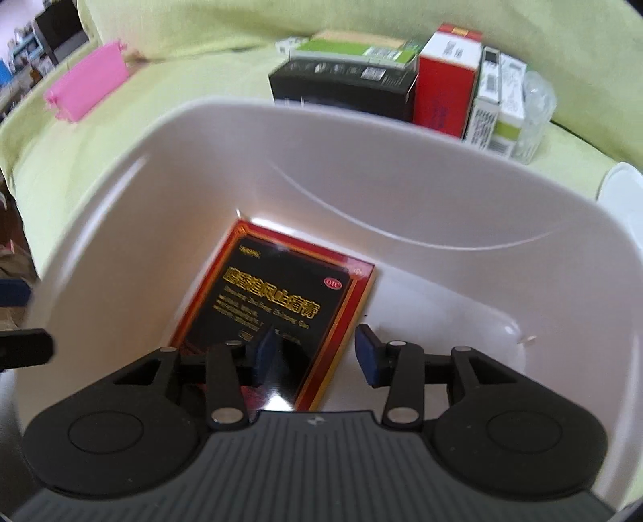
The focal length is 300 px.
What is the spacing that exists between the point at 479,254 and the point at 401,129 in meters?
0.083

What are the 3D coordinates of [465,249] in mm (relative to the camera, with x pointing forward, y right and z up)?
(150, 83, 4)

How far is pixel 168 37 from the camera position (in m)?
0.507

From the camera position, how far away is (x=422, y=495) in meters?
0.033

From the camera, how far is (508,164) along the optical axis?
95mm

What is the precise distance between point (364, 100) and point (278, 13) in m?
0.350

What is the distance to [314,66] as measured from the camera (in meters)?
0.227

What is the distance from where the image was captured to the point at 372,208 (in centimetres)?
16.4

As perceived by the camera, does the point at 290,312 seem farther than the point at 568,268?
Yes

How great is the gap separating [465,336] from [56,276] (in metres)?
0.258

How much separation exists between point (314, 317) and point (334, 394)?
0.163 ft

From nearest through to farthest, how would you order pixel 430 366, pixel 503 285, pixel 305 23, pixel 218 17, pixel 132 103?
pixel 430 366, pixel 503 285, pixel 305 23, pixel 218 17, pixel 132 103

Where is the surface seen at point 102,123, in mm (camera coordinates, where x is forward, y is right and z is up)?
(468, -442, 278)

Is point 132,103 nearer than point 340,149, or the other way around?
point 340,149

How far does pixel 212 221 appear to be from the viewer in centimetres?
21.5

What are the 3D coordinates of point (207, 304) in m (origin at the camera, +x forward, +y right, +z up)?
(0.198, -0.074, -0.033)

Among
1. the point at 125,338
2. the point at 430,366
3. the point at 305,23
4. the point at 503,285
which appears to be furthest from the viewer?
the point at 305,23

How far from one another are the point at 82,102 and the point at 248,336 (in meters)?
0.759

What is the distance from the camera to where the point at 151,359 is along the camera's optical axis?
0.259ft

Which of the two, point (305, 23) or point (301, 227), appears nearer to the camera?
point (301, 227)

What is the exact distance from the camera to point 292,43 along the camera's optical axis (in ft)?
1.360

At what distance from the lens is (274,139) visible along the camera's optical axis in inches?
5.95

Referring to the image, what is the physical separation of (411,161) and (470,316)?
0.116m
